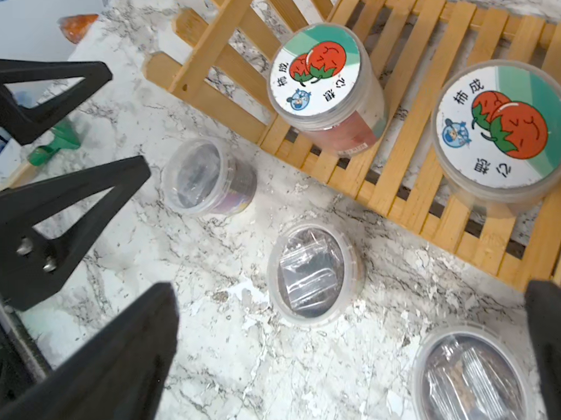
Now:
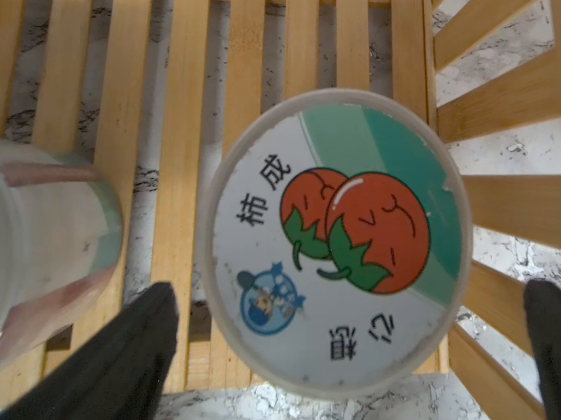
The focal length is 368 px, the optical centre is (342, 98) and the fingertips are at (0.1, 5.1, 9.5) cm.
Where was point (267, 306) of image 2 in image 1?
[453, 136]
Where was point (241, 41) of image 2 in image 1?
[477, 54]
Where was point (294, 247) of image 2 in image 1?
[473, 119]
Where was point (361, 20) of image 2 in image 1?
out of view
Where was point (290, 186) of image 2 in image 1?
[481, 94]
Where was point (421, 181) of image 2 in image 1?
[552, 117]
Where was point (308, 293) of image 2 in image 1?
[473, 139]
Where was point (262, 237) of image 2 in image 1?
[461, 109]
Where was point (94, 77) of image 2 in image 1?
[395, 55]
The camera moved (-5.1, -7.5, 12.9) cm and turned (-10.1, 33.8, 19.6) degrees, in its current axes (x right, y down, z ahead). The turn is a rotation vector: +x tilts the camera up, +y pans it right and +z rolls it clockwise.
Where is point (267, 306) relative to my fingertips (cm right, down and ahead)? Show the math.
Same point in image 1: (453, 136)
Lens distortion: small
Corrected for the turn = (453, 136) rotated by (10.1, -33.8, -19.6) degrees = (228, 69)
Parallax in y = 69 - 306 = -237 px
Pixels from centre = 69 - 98 = -29 px
Depth = (focal length · move down - pixels from centre · move ahead) / parallax = (368 · (-7.5) - (-29) · 12.9) / (-237) = (-2760 - (-374.1)) / (-237) = -2385.9 / (-237) = 10.1 cm
Right of the camera ≈ -2.1 cm
Down from the camera ≈ 5.4 cm
From the fingertips = (right, down, depth) - fingertips = (-2.1, 5.4, 10.1) - (0.1, 5.1, 9.5) = (-2.2, 0.3, 0.6) cm
Between the fingers? maybe
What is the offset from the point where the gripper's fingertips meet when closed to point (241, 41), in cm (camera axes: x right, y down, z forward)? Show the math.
Same point in image 1: (477, 54)
Lens distortion: small
Corrected for the turn = (477, 54) rotated by (10.1, -33.8, -19.6) degrees = (222, -19)
Parallax in y = -19 - 41 = -60 px
Pixels from centre = -19 - 98 = -117 px
Depth = (focal length · move down - pixels from centre · move ahead) / parallax = (368 · (-7.5) - (-117) · 12.9) / (-60) = (-2760 - (-1509.3)) / (-60) = -1250.7 / (-60) = 20.8 cm
Right of the camera ≈ -5.7 cm
Down from the camera ≈ -3.0 cm
From the fingertips = (right, down, depth) - fingertips = (-5.7, -3.0, 20.8) - (0.1, 5.1, 9.5) = (-5.8, -8.1, 11.3) cm
Between the fingers? no
